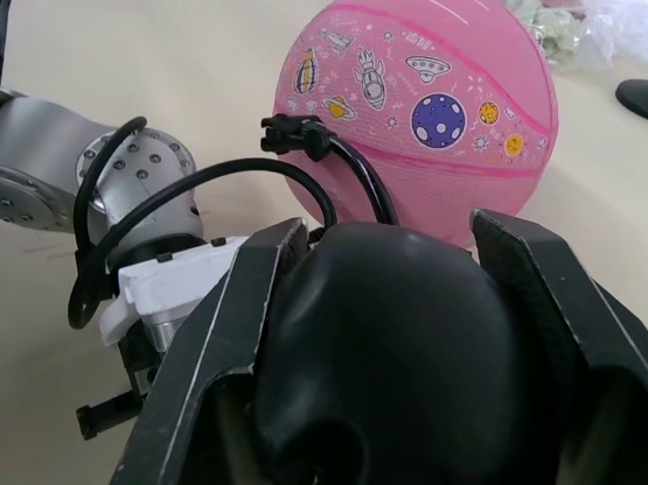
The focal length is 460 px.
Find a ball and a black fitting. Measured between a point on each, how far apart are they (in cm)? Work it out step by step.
Ball: pixel (420, 118), depth ≈ 21.5 cm
Black fitting: pixel (295, 135), depth ≈ 20.5 cm
Gap in the image plane ≈ 5.9 cm
Depth gap = 21.5 - 20.5 = 1.0 cm
Total distance = sqrt(gap in the image plane^2 + depth gap^2) = sqrt(5.9^2 + 1.0^2) = 6.0 cm
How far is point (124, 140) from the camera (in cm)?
23.2
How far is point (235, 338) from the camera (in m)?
0.06
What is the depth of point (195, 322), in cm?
6.4
